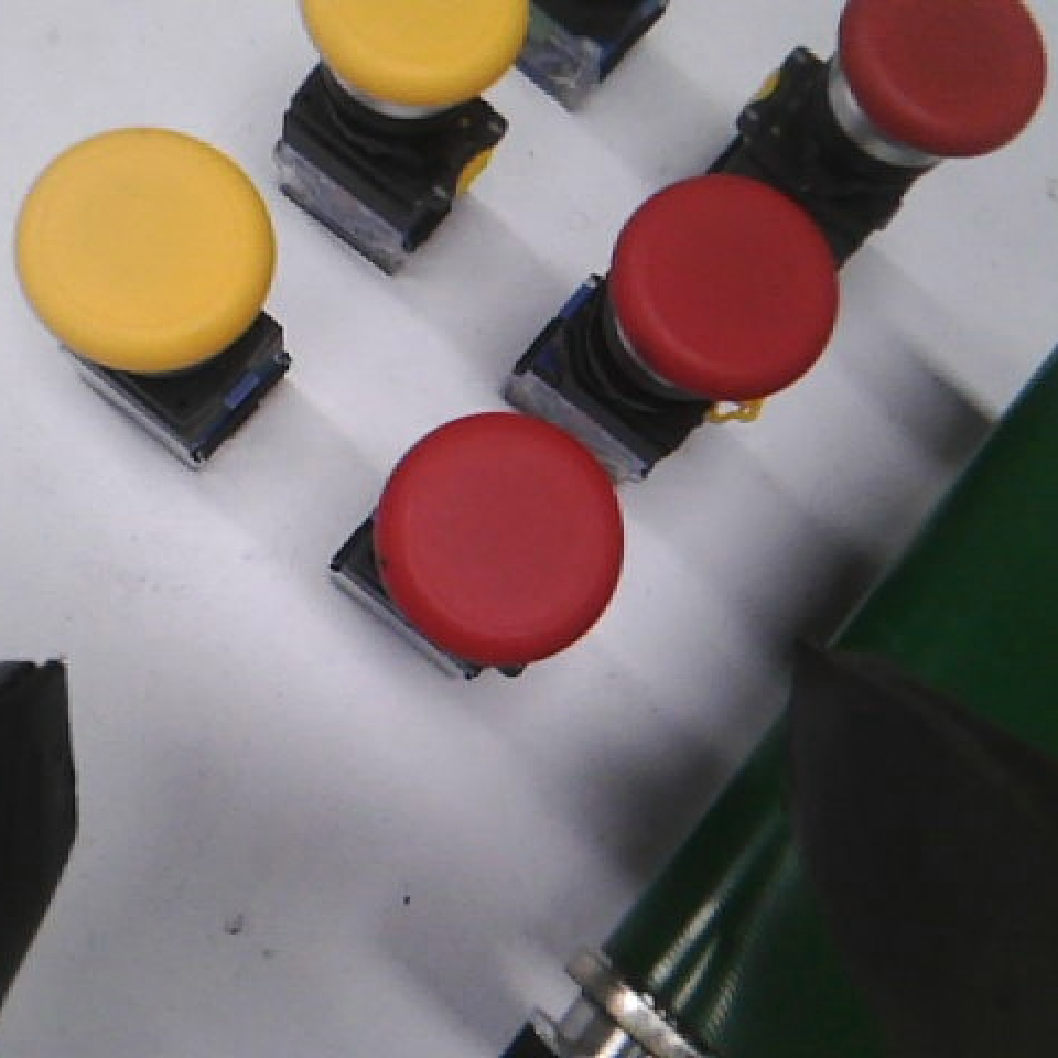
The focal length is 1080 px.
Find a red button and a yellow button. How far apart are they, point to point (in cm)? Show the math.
Red button: pixel (499, 527), depth ≈ 16.1 cm
Yellow button: pixel (146, 241), depth ≈ 16.1 cm
Offset across the image ≈ 6.8 cm
Depth offset = 16.1 - 16.1 = 0.0 cm
Distance = sqrt(offset across the image^2 + depth offset^2) = sqrt(6.8^2 + 0.0^2) = 6.8 cm
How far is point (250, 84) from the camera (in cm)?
24.9
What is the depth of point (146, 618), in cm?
22.3
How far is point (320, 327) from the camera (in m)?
0.241
